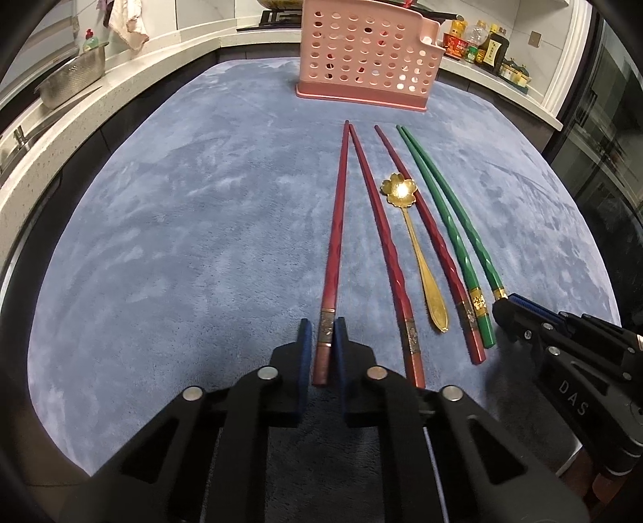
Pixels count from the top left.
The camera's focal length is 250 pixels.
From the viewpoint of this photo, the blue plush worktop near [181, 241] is 14 cm away.
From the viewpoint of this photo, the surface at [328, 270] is 14 cm away.
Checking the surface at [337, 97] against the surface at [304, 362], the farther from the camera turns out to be the surface at [337, 97].
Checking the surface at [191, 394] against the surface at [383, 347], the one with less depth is the surface at [191, 394].
